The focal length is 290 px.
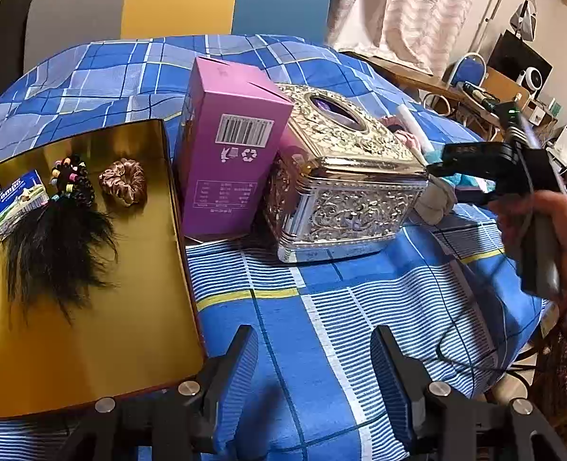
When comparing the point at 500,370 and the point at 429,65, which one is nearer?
the point at 500,370

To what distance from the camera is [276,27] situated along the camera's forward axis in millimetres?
877

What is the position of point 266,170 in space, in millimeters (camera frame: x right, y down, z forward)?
(-13, -42, 204)

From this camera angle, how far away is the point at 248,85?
0.175 metres

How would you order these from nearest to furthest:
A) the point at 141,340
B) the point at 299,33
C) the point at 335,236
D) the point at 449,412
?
1. the point at 449,412
2. the point at 141,340
3. the point at 335,236
4. the point at 299,33

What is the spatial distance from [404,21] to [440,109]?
49.0 centimetres

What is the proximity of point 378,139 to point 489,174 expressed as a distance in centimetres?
13.4

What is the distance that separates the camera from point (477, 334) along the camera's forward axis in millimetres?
218

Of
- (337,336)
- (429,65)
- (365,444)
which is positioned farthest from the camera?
(429,65)

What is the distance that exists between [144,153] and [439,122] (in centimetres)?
71.7

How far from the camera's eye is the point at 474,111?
1.465 metres

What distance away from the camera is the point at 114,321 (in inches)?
6.93

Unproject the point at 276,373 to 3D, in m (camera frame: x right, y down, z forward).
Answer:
(-0.006, 0.087, 0.163)

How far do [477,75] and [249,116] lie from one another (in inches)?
89.68

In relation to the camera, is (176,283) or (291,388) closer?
(291,388)

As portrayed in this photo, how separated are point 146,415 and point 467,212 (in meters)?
0.440

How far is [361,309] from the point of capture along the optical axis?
8.52 inches

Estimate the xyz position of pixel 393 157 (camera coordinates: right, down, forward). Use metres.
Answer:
(0.080, -0.056, 0.203)

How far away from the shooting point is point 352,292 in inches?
9.03

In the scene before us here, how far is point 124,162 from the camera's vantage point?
0.935ft

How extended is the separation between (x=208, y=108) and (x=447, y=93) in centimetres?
132.1

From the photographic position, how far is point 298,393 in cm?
15.6

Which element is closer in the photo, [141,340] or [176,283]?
[141,340]
